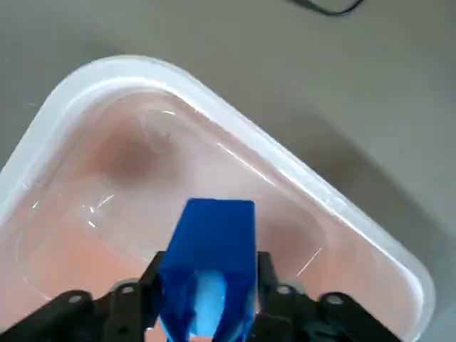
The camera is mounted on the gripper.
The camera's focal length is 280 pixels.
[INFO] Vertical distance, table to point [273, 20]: 0.000 metres
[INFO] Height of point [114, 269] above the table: 0.023 metres
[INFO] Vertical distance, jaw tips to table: 0.176 metres
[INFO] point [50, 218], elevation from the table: 0.050 metres
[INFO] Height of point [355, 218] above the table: 0.142 metres
